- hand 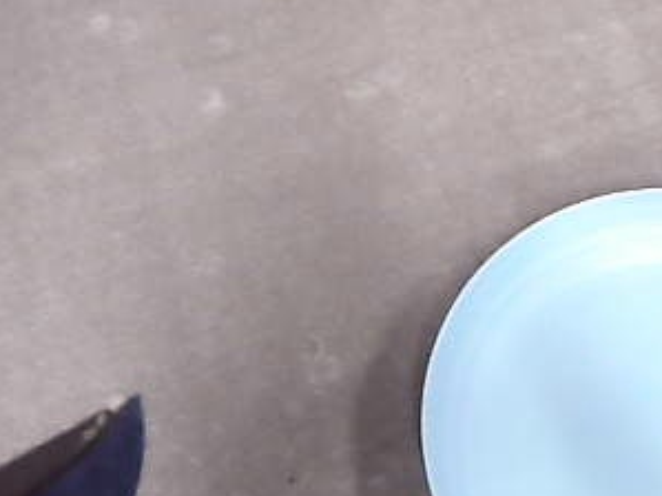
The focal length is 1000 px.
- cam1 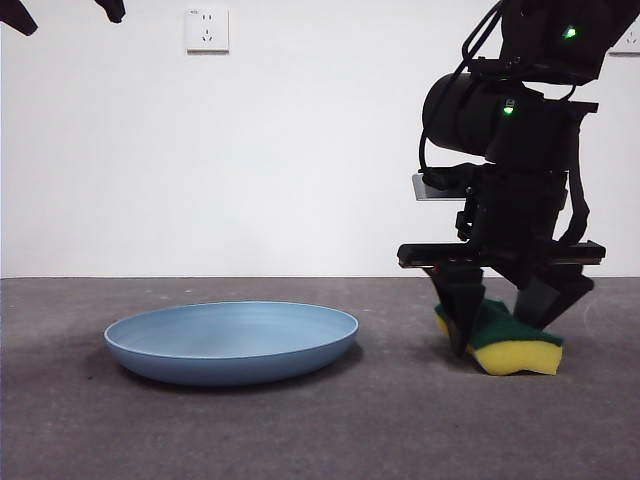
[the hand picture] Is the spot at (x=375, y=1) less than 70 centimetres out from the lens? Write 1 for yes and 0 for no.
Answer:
1
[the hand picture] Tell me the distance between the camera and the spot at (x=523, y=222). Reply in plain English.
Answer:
The distance from the camera to the spot at (x=523, y=222) is 44.0 centimetres.
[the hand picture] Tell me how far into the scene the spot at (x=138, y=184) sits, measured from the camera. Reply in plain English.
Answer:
The distance from the camera to the spot at (x=138, y=184) is 47.4 centimetres.
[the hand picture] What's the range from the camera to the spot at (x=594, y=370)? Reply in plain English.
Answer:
From the lens, the spot at (x=594, y=370) is about 39.3 centimetres away.
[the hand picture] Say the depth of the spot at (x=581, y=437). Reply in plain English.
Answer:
The camera depth at the spot at (x=581, y=437) is 38.1 centimetres.
